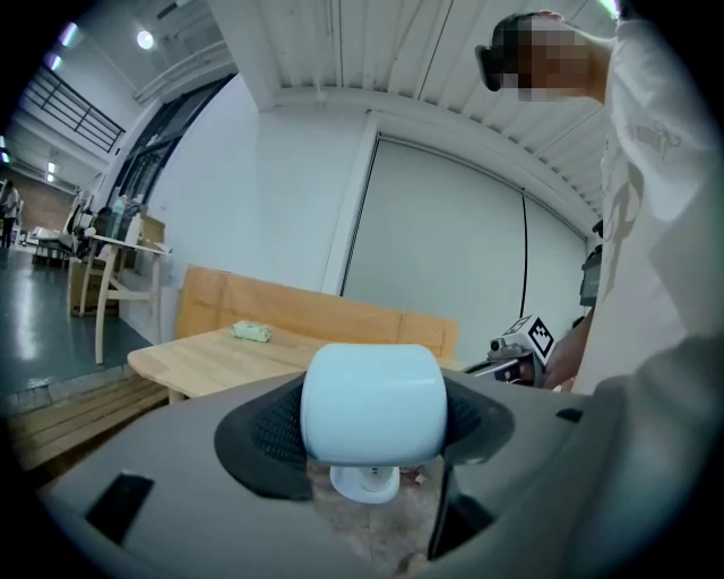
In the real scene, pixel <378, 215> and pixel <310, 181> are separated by 0.586 m, point to point.
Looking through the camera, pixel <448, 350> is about 1.062 m away.
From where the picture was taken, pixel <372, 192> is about 1.335 m away.
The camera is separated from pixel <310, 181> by 1.099 m.
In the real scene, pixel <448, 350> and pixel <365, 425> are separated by 1.201 m, point to point.
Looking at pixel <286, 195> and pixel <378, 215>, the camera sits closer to pixel <286, 195>.
